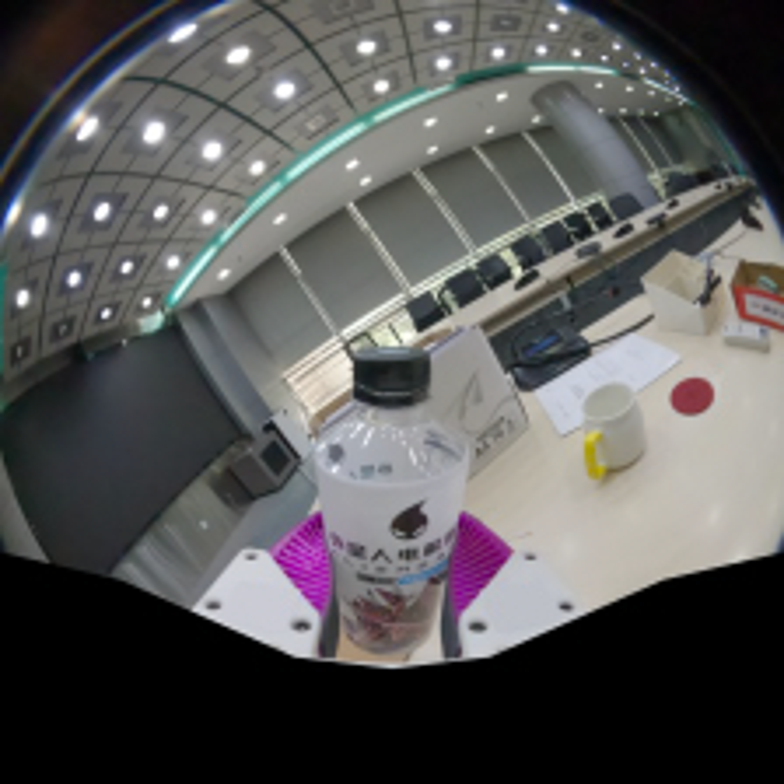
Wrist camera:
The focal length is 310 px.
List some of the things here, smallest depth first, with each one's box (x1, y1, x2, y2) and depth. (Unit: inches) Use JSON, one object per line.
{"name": "white mug", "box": [584, 382, 648, 480], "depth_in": 11.3}
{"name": "white paper sheet", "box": [536, 336, 679, 434], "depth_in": 17.9}
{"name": "black electronic device", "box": [511, 326, 592, 392], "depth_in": 26.0}
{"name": "black office chair", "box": [588, 203, 616, 231], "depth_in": 167.2}
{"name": "black office chair", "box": [542, 220, 574, 256], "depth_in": 174.4}
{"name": "black office chair", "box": [564, 214, 595, 242], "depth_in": 175.9}
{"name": "black office chair", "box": [511, 234, 546, 270], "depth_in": 176.4}
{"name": "black office chair", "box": [438, 270, 486, 312], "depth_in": 176.9}
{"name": "black office chair", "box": [406, 290, 448, 332], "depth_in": 178.4}
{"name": "black office chair", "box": [476, 256, 511, 290], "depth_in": 184.5}

